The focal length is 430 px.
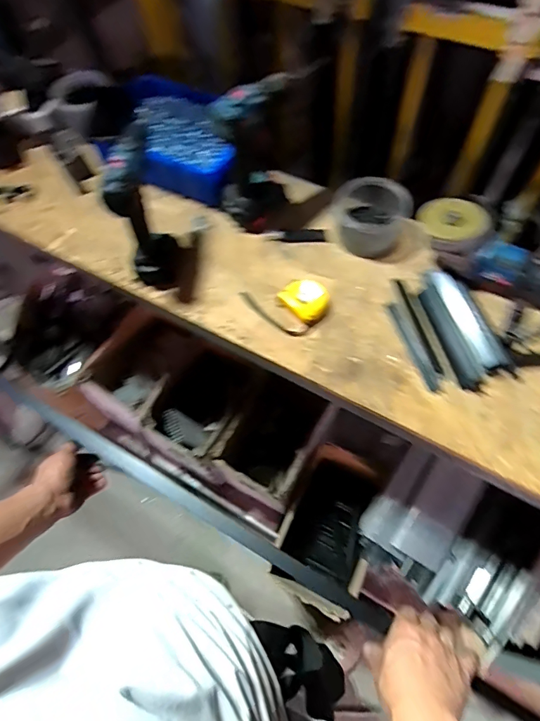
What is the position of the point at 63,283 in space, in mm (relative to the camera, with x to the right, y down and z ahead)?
(-696, -260, 1464)

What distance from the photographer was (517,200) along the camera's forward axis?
88.8 cm

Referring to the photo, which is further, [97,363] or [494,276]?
[97,363]

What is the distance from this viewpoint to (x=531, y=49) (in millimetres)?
638

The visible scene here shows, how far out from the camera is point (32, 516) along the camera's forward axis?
58.4cm

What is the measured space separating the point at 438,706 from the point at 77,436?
0.565 metres

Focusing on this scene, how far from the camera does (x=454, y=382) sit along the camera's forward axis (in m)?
0.652

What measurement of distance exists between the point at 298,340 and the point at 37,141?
2.572ft

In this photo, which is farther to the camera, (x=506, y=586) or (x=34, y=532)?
(x=506, y=586)

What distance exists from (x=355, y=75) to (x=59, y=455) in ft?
2.787

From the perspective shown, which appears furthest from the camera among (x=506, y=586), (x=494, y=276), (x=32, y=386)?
(x=32, y=386)

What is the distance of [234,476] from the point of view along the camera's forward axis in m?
1.048

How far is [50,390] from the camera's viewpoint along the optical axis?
1.324m

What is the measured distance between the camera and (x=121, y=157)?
1.984ft

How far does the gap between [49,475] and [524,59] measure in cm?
93.9

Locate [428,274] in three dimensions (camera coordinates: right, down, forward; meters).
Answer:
(0.264, -0.143, 0.723)

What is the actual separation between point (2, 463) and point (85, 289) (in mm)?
838

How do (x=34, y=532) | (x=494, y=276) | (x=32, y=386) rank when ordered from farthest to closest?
(x=32, y=386) > (x=494, y=276) > (x=34, y=532)

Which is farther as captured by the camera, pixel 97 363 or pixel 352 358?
pixel 97 363

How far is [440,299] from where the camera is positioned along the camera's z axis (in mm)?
699

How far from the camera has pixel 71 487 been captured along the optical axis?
2.164ft

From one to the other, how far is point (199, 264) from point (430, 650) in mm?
652

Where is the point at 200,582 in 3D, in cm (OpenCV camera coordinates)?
(-7.1, 22.6, 44.3)
